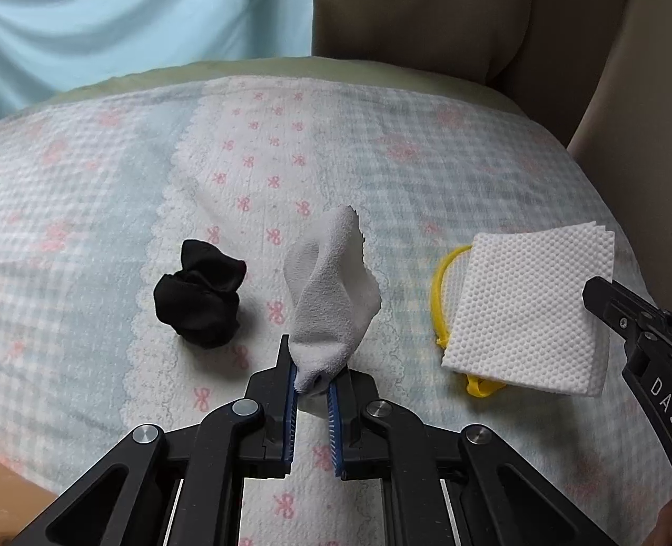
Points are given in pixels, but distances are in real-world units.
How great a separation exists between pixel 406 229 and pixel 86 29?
86.9 cm

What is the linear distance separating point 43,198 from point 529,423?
49.5 centimetres

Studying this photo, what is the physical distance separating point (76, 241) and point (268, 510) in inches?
10.34

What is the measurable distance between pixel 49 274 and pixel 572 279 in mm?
374

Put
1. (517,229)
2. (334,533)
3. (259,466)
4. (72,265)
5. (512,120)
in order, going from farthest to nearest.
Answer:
(512,120), (517,229), (72,265), (334,533), (259,466)

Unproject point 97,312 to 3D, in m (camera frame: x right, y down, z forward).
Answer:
(-0.175, 0.031, 0.191)

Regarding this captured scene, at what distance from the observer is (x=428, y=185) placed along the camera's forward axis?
0.29m

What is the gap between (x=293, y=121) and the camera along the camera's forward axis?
32.5cm

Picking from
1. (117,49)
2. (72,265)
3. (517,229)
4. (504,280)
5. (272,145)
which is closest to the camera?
(504,280)

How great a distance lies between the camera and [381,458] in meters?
0.07

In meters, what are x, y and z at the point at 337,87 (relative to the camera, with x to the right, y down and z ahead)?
(0.005, -0.237, 0.368)

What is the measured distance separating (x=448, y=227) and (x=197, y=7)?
0.72 m

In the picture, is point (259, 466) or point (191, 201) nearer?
point (259, 466)

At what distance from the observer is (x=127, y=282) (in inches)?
8.18

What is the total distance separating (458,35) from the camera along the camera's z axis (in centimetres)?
42.2

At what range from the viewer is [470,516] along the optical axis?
5.2 centimetres

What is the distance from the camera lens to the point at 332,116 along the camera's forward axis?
13.29 inches

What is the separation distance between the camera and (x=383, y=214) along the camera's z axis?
0.27m

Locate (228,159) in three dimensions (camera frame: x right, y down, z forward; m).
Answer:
(-0.102, -0.109, 0.285)

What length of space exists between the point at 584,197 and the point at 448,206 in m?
0.23

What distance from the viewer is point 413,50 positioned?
0.47m

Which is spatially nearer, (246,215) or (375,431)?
(375,431)

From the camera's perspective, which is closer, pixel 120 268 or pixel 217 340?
pixel 217 340
